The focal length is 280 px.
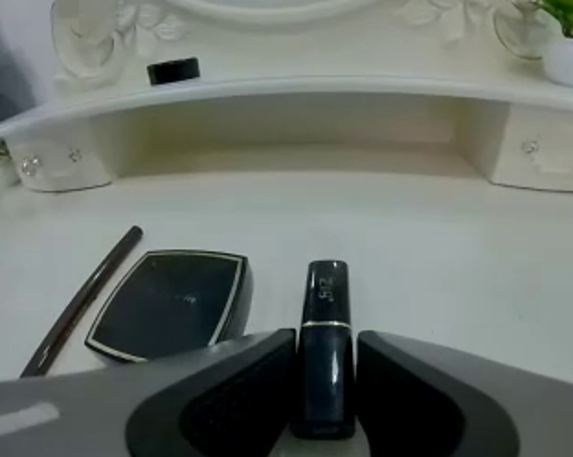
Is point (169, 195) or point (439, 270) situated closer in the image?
point (439, 270)

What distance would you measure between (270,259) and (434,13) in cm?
28.5

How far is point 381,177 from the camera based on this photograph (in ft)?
0.770

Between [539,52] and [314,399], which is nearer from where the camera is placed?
[314,399]

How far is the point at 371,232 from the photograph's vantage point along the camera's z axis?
17.6cm

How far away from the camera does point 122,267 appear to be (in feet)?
0.580

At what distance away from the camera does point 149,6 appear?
25.5cm

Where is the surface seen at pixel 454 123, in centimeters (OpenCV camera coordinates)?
(18.6, -11.6, 26.0)

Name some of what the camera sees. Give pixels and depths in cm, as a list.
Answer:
- pencil (83,298): 14.9 cm
- compact (171,301): 12.4 cm
- slim black makeup tube (325,333): 10.8 cm

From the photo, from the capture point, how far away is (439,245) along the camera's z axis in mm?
157

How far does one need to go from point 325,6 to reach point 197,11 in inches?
5.44

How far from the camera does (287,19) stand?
0.236m

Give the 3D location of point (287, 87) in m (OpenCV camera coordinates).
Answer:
(-0.001, -0.101, 0.185)

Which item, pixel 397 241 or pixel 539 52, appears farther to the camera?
pixel 539 52

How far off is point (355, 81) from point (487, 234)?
0.140m

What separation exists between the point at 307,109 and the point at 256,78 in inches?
4.48

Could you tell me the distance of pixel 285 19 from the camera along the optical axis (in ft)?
0.774

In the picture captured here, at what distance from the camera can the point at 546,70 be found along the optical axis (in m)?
0.165
